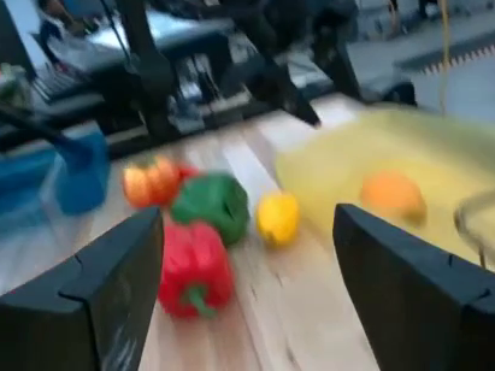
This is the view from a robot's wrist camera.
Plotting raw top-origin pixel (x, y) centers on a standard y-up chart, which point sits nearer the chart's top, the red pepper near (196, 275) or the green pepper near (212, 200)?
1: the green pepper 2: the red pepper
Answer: 2
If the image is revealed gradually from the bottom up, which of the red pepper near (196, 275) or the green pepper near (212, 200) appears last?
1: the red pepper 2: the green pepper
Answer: 2
